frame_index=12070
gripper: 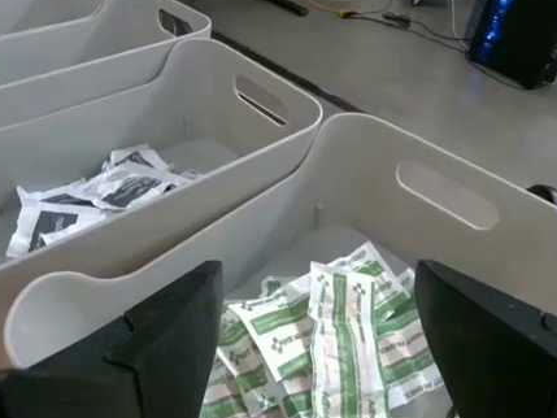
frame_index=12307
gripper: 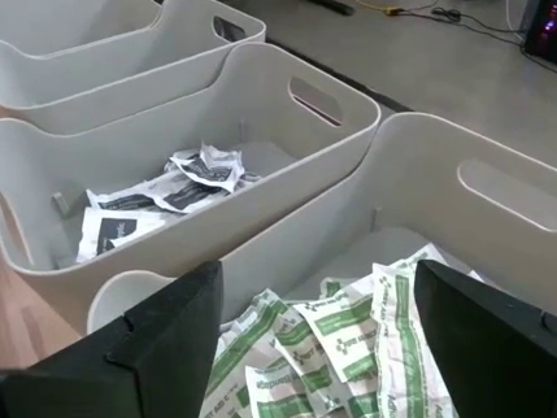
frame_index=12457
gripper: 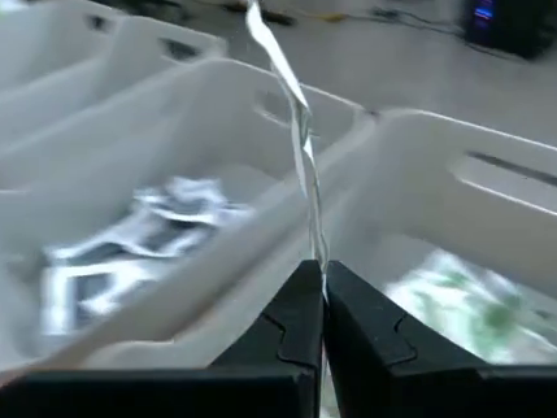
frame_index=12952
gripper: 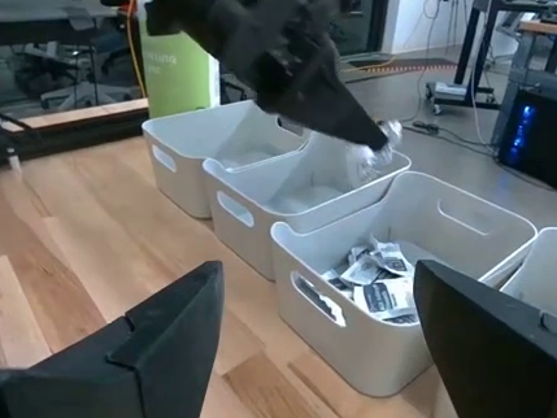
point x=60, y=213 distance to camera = 486 millimetres
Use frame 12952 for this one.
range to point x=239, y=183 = 470 millimetres
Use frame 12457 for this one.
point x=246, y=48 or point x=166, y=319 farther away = Point x=246, y=48
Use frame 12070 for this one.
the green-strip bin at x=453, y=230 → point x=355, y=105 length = 1937 millimetres
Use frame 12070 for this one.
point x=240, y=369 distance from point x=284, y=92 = 164 millimetres
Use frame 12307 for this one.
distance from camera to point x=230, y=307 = 204 millimetres
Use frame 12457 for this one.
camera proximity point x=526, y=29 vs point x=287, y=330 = Point x=287, y=330
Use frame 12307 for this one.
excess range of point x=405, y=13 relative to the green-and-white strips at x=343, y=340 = 2748 millimetres
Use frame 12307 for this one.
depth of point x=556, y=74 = 2171 millimetres
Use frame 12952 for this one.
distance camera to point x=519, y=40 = 2885 millimetres
